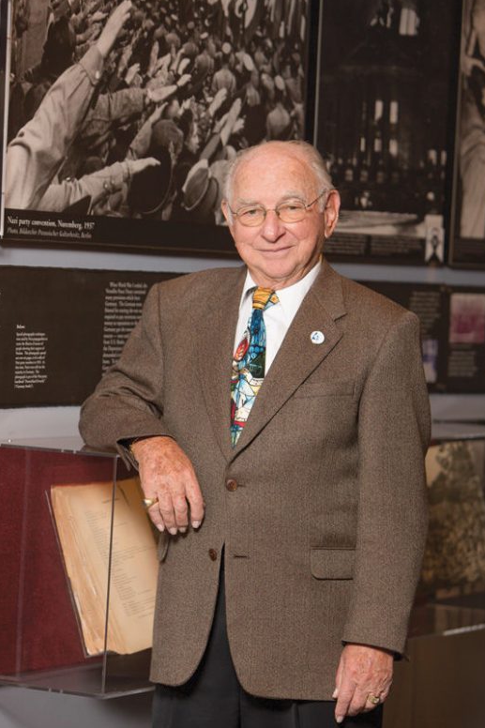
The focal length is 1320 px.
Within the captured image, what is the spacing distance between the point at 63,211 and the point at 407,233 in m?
1.53

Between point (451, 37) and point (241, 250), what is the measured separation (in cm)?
232

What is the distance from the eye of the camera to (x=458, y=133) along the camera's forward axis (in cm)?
500

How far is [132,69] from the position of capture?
3967 millimetres

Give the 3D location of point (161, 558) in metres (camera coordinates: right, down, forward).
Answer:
(-0.19, 0.46, 3.10)

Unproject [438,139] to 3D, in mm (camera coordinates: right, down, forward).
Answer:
(741, -849, 4965)

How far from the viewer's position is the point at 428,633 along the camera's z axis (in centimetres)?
440

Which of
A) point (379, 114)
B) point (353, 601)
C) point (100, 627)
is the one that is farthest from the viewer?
point (379, 114)

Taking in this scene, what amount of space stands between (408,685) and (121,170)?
2239 millimetres

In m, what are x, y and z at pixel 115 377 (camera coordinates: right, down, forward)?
(-0.31, 0.03, 3.26)

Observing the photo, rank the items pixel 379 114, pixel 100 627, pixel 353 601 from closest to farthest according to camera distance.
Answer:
pixel 353 601
pixel 100 627
pixel 379 114

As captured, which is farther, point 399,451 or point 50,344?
point 50,344

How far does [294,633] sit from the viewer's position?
293 cm

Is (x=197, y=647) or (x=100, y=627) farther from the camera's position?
(x=100, y=627)

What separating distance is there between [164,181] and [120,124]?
244mm

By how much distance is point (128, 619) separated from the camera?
357 cm

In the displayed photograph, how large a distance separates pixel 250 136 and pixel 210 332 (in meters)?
1.38

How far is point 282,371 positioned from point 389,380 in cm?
24

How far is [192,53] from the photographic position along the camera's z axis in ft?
13.5

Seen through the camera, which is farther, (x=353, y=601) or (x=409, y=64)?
(x=409, y=64)

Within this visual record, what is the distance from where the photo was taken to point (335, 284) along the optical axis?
3076 mm

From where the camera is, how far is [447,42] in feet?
16.3

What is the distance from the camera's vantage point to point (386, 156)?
15.7 feet
